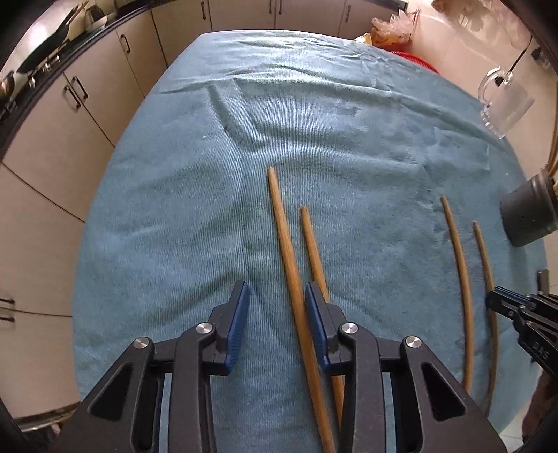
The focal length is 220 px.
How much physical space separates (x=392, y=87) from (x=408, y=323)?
0.288 metres

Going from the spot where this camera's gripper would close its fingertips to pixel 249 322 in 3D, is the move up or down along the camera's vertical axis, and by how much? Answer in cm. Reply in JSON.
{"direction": "down", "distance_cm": 2.0}

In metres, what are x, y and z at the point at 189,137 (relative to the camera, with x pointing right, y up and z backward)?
(-0.076, 0.083, -0.163)

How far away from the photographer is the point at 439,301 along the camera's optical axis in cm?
13.0

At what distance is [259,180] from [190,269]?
7.8 cm

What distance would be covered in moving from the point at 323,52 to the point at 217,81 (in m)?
0.176

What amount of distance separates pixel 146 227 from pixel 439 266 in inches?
9.09

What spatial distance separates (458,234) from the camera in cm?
15.0

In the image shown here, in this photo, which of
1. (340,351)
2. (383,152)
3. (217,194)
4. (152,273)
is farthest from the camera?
(383,152)

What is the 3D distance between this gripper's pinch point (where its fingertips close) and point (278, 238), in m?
0.032

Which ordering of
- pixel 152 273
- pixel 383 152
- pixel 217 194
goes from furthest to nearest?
pixel 383 152
pixel 217 194
pixel 152 273

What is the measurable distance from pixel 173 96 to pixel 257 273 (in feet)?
0.695

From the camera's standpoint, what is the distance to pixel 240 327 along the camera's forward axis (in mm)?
92

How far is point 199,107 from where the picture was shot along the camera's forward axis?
0.176 meters

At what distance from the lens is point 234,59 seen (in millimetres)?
213

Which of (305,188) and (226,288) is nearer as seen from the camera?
(226,288)

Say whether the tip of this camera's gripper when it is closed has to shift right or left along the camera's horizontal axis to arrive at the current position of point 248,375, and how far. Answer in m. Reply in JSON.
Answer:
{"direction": "left", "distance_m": 0.018}

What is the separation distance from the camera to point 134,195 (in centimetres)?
14.2

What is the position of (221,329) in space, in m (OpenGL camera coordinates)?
(-0.023, -0.039, -0.079)

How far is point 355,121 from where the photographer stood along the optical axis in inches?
7.13

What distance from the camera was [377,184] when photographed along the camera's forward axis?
0.158 metres

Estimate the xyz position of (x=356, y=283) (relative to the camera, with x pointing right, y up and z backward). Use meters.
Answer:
(0.052, -0.034, -0.132)

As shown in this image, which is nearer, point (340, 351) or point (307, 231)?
point (340, 351)

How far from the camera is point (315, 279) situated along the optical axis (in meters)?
0.130

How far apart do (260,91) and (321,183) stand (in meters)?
0.125

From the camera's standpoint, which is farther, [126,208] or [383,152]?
[383,152]

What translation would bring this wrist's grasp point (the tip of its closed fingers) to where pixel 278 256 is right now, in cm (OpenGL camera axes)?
(0.1, 1.9, -0.5)
